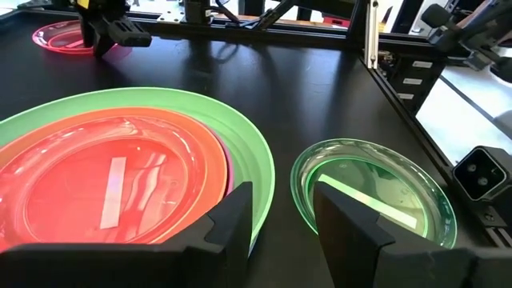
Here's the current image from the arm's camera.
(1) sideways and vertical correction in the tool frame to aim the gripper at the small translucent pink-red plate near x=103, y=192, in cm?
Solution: left: 13.3 centimeters, down: 4.9 centimeters
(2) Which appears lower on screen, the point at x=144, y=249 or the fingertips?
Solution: the point at x=144, y=249
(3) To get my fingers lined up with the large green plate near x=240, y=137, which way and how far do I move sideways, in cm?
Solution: left: 3.0 centimeters
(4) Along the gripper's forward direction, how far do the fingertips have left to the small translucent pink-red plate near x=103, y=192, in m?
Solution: 0.083 meters
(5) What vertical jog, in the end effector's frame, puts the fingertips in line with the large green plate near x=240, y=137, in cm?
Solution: down: 3.0 centimeters
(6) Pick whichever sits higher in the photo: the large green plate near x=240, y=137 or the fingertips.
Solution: the large green plate near x=240, y=137
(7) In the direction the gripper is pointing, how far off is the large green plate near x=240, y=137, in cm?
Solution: 16.7 centimeters
